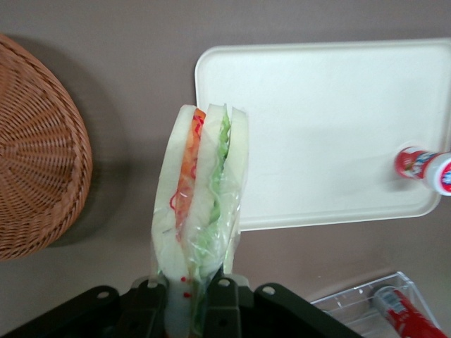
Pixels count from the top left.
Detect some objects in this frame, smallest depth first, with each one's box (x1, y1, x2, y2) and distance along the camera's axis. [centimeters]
brown wicker basket: [0, 35, 92, 261], 37.1 cm
white tray: [195, 39, 451, 230], 39.9 cm
red can: [373, 286, 447, 338], 41.7 cm
clear plastic container: [312, 272, 440, 338], 49.3 cm

